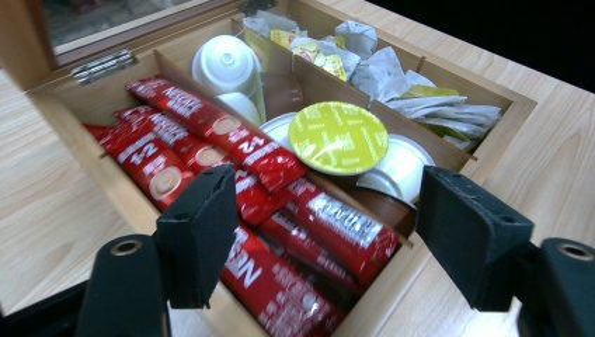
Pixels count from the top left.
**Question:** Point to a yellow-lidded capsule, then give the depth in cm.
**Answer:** x=338, y=138, 15.7 cm

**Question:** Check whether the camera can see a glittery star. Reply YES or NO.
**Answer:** NO

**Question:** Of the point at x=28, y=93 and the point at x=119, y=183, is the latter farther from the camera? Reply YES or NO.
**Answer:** NO

